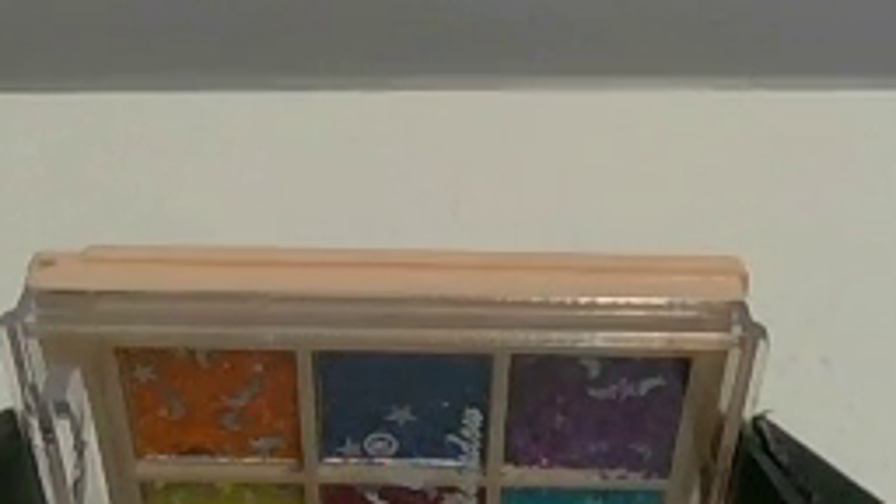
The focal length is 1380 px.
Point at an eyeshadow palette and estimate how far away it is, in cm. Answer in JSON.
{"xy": [379, 502], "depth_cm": 14.3}
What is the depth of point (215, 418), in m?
0.135
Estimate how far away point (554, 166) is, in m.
0.365
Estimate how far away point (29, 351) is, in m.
0.132
